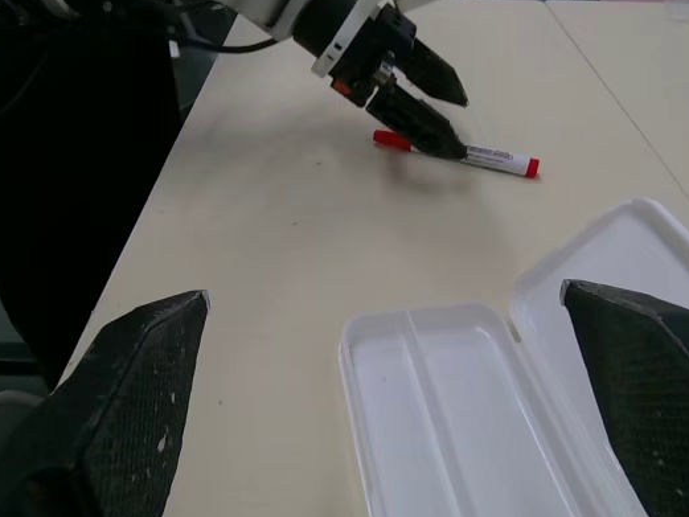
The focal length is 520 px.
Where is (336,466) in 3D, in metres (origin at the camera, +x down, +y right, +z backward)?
(0.093, -0.004, -0.235)

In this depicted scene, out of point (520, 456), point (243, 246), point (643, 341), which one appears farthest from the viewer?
point (243, 246)

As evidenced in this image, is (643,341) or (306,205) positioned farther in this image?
(306,205)

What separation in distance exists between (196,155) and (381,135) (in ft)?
0.477

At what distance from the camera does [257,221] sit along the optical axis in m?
0.348

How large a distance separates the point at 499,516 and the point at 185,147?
0.331 m

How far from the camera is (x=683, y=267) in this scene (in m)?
0.212

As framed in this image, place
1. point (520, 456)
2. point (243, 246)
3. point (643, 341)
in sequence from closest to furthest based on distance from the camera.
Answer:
point (643, 341) → point (520, 456) → point (243, 246)

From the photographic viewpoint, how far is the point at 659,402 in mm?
74

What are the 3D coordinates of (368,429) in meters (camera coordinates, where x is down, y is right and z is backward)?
(0.080, 0.011, -0.246)

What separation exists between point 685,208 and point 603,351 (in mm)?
372

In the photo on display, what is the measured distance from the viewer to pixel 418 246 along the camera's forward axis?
34.0 centimetres

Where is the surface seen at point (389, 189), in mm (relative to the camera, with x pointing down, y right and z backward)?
(-50, 32, -378)

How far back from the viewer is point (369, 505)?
0.731 ft

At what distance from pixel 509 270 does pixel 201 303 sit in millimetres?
269

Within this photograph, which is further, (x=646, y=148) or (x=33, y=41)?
(x=646, y=148)

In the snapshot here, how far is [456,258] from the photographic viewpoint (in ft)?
1.098

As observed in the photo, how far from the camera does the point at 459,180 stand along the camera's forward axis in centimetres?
39.1

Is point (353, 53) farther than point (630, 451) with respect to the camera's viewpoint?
Yes

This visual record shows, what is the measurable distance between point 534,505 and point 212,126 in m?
0.357

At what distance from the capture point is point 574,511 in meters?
0.219

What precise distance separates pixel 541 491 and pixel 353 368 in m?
0.101

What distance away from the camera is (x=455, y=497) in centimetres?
22.4
